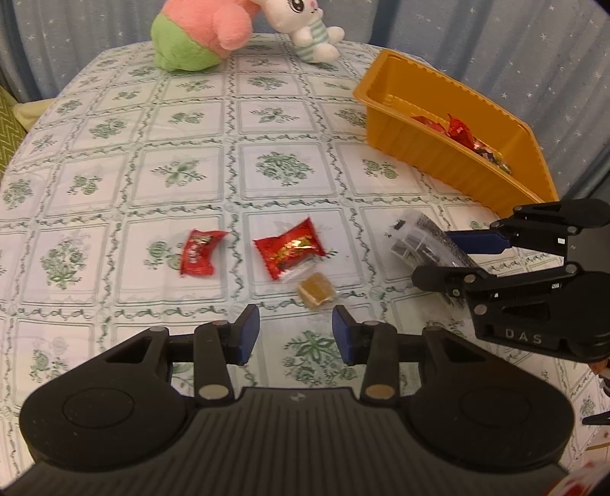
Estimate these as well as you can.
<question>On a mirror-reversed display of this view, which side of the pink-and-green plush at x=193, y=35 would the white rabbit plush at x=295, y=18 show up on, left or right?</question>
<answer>left</answer>
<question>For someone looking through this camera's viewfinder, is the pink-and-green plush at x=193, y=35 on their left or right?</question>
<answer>left</answer>
